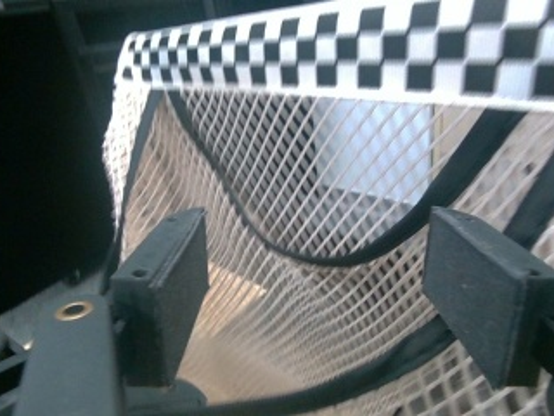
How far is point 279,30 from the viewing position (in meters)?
0.132

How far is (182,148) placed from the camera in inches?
7.72

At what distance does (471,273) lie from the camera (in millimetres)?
75

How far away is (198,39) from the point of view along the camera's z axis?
161mm

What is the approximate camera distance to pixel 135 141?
20.3 centimetres

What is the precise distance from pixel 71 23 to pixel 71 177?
1118mm

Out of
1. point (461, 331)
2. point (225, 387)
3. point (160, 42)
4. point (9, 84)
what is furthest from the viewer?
point (9, 84)

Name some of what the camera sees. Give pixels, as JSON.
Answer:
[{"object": "black handle strap", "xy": [338, 260]}, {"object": "mesh bag", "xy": [291, 234]}]

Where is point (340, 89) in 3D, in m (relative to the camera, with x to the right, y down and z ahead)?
(0.021, -0.039, 0.122)

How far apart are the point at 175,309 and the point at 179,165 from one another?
0.438 feet

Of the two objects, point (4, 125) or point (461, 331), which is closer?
point (461, 331)

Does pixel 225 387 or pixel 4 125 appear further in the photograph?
pixel 4 125

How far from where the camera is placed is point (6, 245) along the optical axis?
3.941 feet

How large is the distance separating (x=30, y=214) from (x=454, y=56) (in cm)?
139.4

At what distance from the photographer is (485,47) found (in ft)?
0.309

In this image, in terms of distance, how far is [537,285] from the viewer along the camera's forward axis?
0.204ft

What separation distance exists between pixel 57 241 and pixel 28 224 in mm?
108

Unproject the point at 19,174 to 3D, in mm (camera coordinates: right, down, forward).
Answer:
(-787, -104, 1161)
